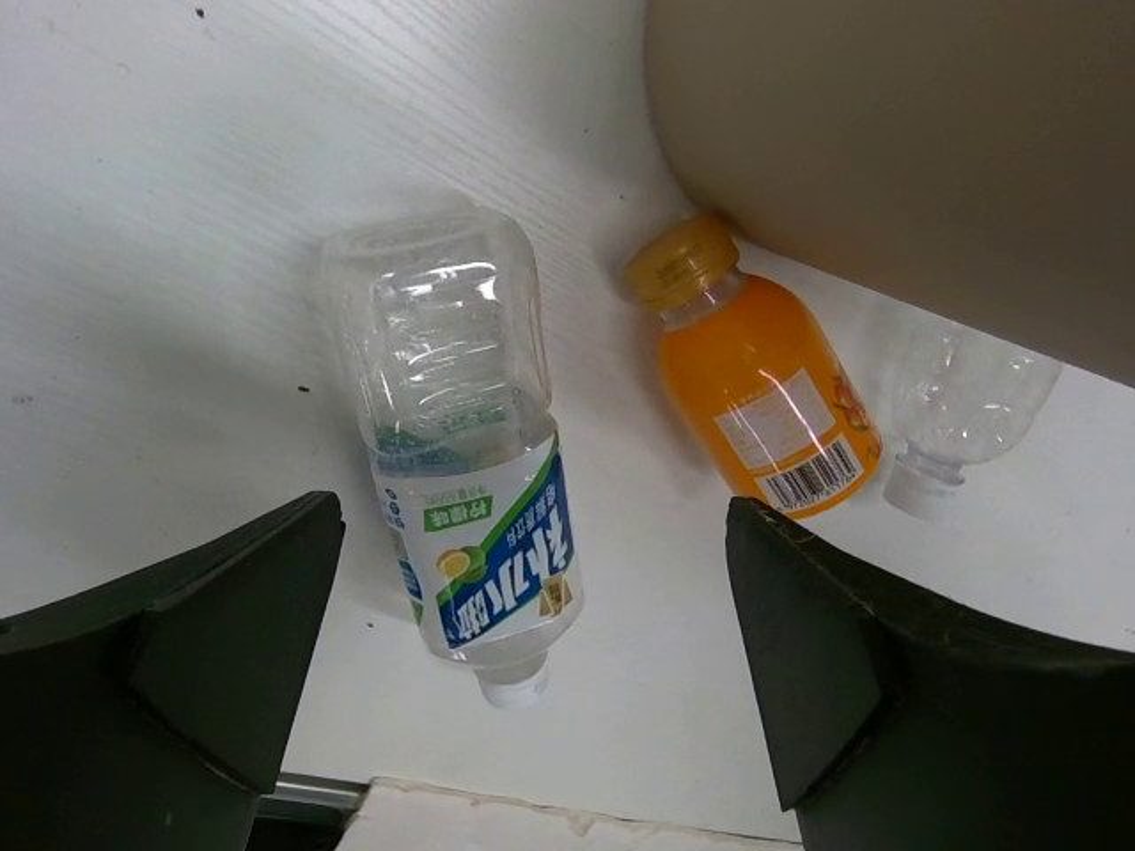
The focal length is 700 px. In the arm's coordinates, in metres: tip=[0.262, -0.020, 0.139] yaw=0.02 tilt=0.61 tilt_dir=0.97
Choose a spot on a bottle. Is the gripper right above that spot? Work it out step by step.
Bottle: at (754, 376)
Spot straight below the gripper: (447, 398)
Error right in the image: about 0.110 m
Error up in the image: about -0.005 m, ignoring height (the point only appears above the landing spot because of the viewpoint)
Image right, in the arm's axes = (cos(yaw), sin(yaw)) = (cos(0.02), sin(0.02)) = (1.000, 0.020)
Image up, in the arm's axes = (-sin(yaw), cos(yaw)) = (-0.020, 1.000)
Move = error right * image right + error up * image up = 0.110 * (1.000, 0.020) + (-0.005) * (-0.020, 1.000) = (0.110, -0.003) m
Target = tip + move = (0.262, -0.020) + (0.110, -0.003) = (0.372, -0.023) m
Length of the move = sqrt(0.110^2 + (-0.003)^2) = 0.110 m
Lined up (within 0.02 m)? 0.110 >= 0.02, so no
